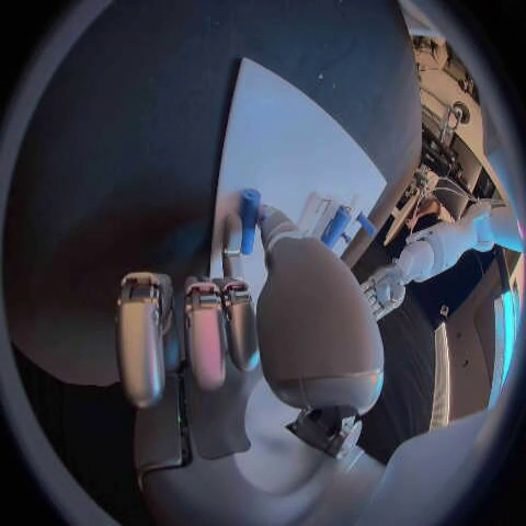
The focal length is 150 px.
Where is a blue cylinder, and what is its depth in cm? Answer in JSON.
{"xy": [251, 199], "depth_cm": 11.0}
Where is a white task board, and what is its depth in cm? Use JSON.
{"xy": [279, 145], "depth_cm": 10.4}
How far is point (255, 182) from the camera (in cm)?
11.5
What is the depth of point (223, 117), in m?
0.072
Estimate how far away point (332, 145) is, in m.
0.128
